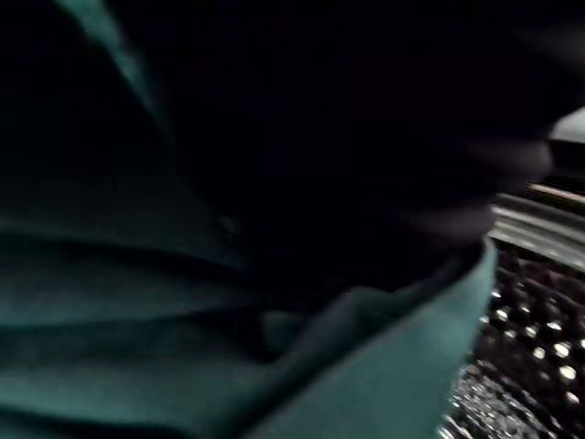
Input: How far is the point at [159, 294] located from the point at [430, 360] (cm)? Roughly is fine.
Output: 7 cm
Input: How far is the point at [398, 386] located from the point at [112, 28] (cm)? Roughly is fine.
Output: 12 cm
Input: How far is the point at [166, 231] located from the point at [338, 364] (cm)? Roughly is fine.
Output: 5 cm
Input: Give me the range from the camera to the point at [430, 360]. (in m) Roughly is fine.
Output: 0.07 m
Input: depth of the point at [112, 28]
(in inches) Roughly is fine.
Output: 3 in
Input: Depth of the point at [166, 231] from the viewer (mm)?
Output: 69 mm
